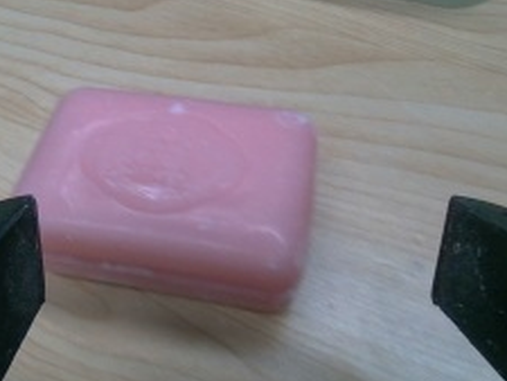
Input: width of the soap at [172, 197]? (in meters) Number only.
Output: 0.057
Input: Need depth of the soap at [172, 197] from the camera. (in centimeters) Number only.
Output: 13.0
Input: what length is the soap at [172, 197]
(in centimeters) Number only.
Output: 8.1
